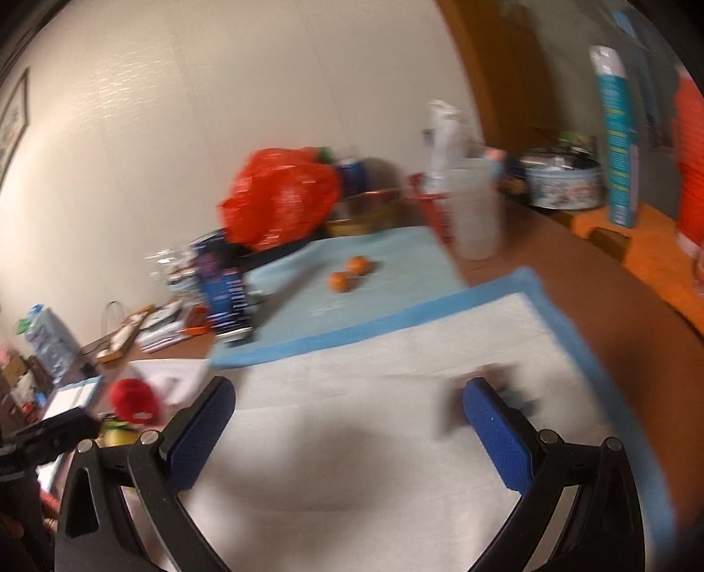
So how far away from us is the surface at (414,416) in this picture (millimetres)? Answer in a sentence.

The camera's distance to the surface at (414,416) comes out to 213 millimeters.

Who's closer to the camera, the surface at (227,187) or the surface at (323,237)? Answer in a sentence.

Of the surface at (227,187) and the surface at (323,237), nearest the camera position is the surface at (323,237).

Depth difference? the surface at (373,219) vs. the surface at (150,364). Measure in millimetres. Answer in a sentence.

With the surface at (150,364) set to zero depth, the surface at (373,219) sits at 155 millimeters.

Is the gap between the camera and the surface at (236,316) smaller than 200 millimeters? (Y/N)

N.

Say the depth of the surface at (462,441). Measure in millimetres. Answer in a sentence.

From where the picture was taken, the surface at (462,441) is about 177 millimeters away.

